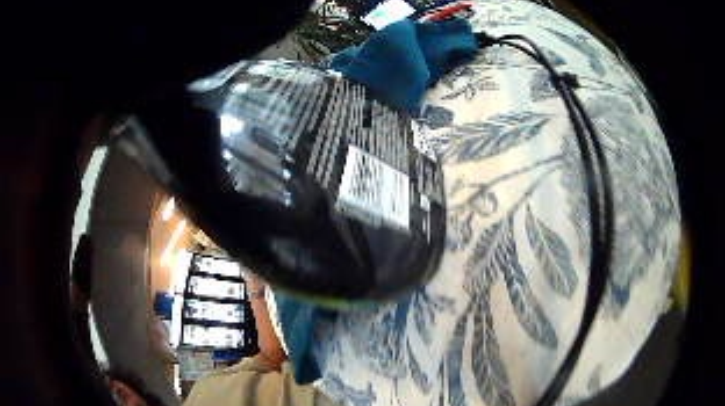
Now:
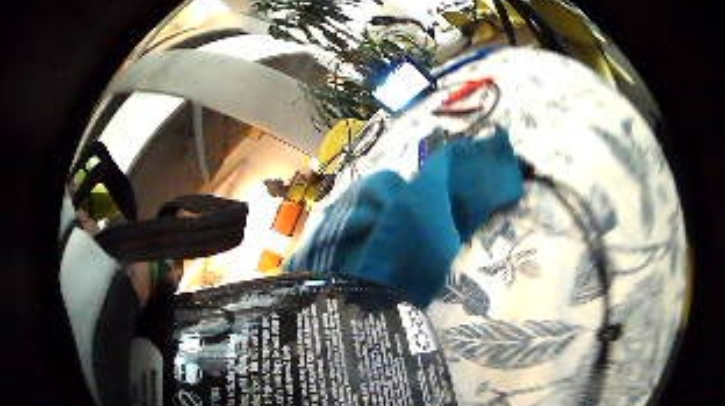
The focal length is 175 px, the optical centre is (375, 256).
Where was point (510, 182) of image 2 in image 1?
[469, 46]
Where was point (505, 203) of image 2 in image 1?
[465, 57]
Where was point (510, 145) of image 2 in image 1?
[472, 31]
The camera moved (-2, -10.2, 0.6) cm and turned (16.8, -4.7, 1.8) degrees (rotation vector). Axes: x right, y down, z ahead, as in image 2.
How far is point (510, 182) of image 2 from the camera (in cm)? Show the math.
Match in image 1: (469, 46)
Lens distortion: too large to triangulate
Estimated depth ≈ 10.8 cm
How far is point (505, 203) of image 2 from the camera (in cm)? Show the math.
Match in image 1: (465, 57)
Lens distortion: too large to triangulate
Estimated depth ≈ 11.2 cm
